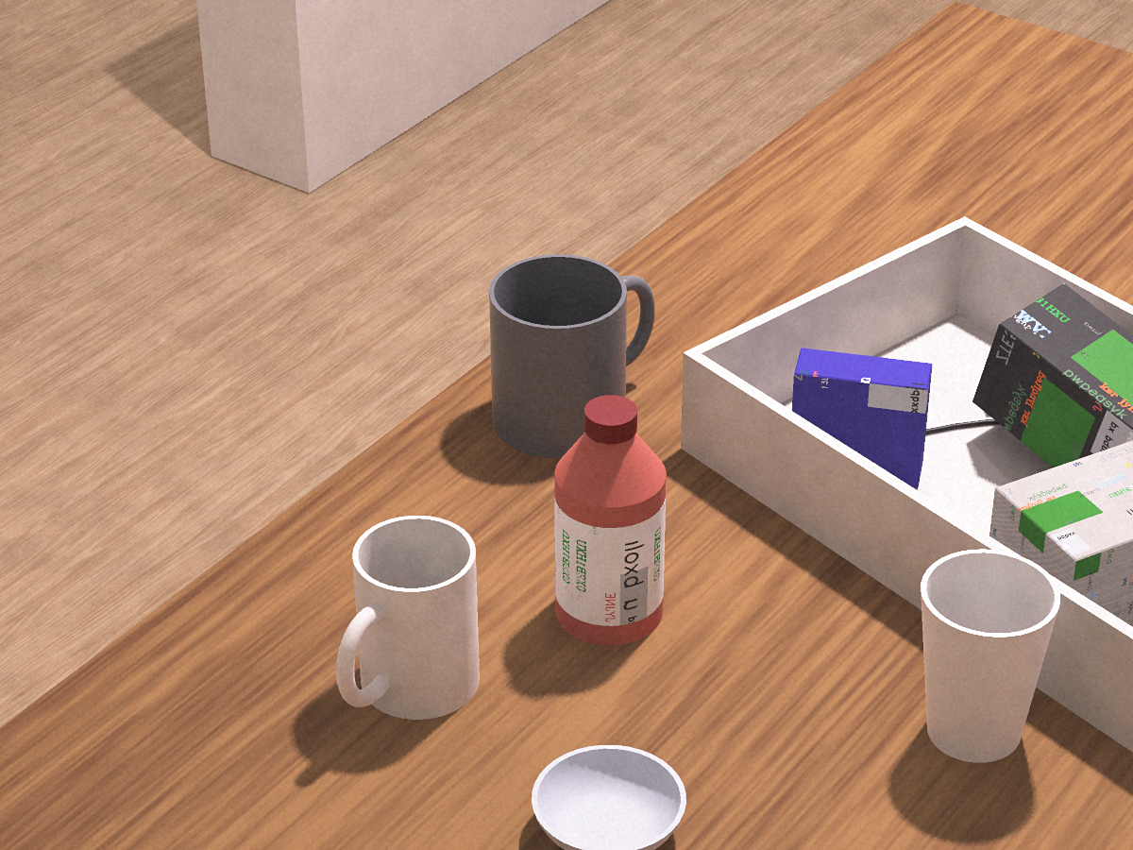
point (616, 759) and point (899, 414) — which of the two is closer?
point (616, 759)

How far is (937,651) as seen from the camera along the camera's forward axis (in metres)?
1.390

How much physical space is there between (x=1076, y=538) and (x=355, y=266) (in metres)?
1.801

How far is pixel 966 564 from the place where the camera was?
1.420 metres

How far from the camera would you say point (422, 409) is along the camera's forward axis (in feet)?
5.601

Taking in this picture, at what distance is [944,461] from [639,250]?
12.83 inches

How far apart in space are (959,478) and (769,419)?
0.143 meters

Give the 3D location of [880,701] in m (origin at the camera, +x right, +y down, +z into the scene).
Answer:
(0.180, 0.158, 1.469)

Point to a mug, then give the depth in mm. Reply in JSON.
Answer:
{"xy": [559, 358], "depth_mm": 1616}

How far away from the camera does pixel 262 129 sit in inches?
129.60

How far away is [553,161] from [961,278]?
1.639 meters

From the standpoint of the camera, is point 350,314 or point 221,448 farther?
point 350,314

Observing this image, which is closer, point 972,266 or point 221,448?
point 972,266

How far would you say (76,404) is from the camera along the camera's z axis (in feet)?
9.581

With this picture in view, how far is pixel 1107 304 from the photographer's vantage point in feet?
5.497

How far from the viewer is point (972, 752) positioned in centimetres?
142.2

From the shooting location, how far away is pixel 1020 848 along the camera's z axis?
4.503 ft

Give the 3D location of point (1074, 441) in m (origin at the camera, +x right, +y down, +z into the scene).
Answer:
(0.318, 0.010, 1.601)
